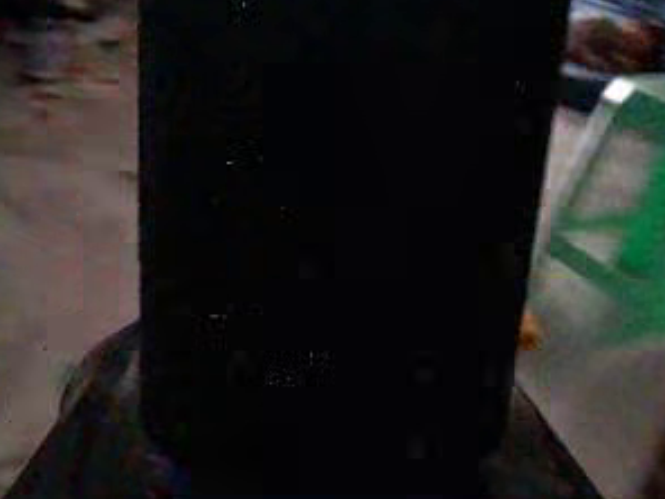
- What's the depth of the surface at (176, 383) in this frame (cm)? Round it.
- 6 centimeters
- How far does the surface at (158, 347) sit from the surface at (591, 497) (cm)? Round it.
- 3 centimeters
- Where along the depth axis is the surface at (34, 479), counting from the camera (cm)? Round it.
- 6 centimeters
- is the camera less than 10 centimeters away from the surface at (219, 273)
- Yes
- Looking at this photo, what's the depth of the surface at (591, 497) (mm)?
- 71 millimeters
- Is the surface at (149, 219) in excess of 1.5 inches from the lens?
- Yes
